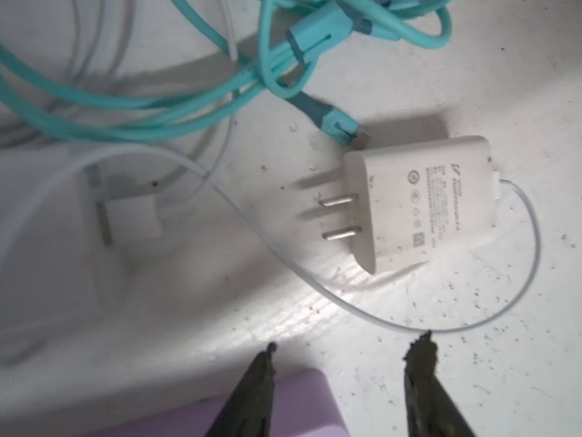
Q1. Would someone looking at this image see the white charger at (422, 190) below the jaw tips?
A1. No.

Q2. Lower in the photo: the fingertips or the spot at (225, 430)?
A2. The spot at (225, 430) is lower in the photo.

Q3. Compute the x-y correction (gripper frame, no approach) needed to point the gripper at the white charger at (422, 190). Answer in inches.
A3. You'd move 1.4in right and 1.1in up.

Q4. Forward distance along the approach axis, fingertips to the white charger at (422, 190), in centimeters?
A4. I'd say 5.0cm.

